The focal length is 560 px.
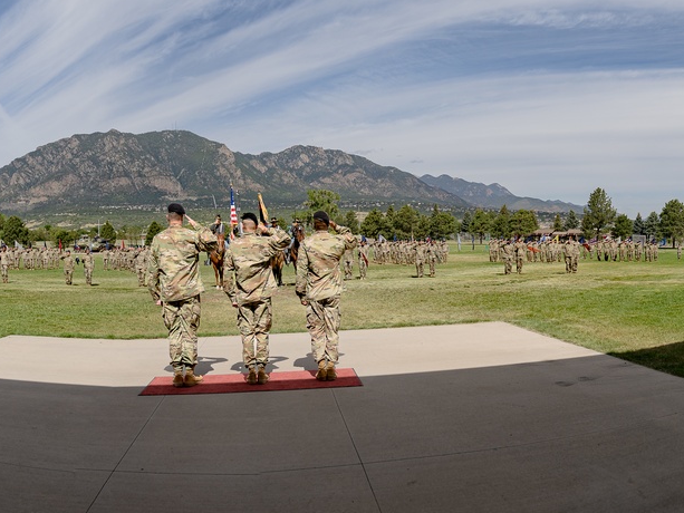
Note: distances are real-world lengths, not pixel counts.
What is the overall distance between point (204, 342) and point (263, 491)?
6.54 metres

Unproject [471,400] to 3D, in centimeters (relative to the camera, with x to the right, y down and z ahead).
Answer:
(134, 153, 618)

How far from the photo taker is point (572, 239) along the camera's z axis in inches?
1194

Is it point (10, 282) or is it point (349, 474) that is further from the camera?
point (10, 282)

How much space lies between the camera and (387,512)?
3.68m

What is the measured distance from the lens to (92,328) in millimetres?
11960

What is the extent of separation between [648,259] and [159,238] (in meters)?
42.5

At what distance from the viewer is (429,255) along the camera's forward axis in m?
30.7

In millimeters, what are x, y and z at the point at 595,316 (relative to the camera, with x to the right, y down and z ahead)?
(5492, 1318, 13197)

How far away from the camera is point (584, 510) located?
3793 mm

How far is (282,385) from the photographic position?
6886 millimetres

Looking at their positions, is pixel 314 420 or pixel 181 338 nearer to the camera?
pixel 314 420

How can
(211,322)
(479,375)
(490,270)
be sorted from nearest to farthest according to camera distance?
(479,375), (211,322), (490,270)

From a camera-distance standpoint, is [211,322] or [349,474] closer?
[349,474]

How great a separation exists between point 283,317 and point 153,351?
5490 millimetres

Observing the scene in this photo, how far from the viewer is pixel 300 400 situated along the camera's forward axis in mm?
6210

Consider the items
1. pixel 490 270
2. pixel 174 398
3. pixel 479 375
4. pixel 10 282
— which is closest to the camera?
pixel 174 398

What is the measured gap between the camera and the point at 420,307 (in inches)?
626

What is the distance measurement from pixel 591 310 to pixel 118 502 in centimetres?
1287

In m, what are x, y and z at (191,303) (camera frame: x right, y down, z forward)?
(-1.93, 0.61, 6.93)

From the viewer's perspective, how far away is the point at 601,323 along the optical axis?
12.0 m

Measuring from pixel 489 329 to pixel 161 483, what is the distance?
826cm

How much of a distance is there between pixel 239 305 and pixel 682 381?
525cm
